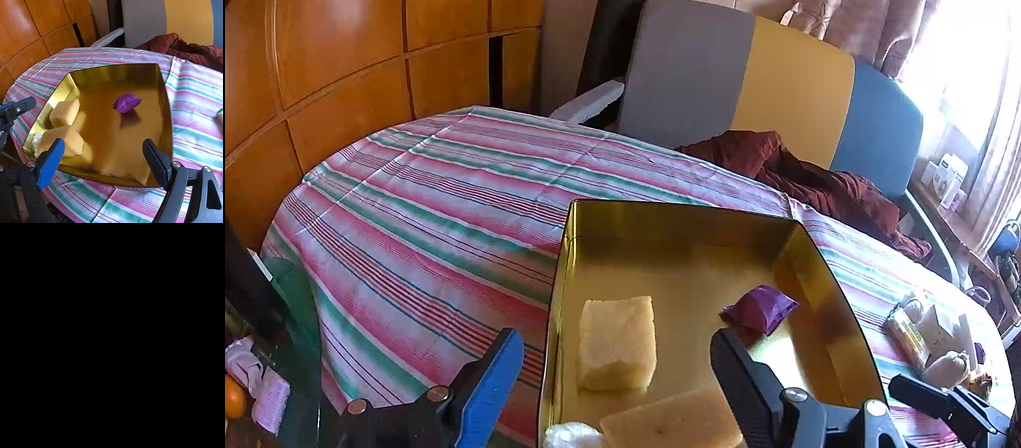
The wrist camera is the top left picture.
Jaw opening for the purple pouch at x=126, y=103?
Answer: Close to 50 millimetres.
